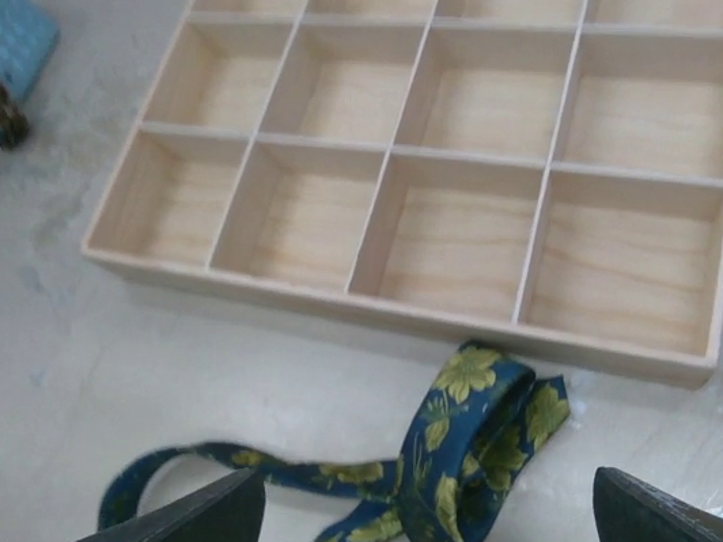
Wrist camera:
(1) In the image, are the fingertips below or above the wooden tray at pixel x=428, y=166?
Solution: Below
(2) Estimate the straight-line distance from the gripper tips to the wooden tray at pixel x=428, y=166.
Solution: About 305 millimetres
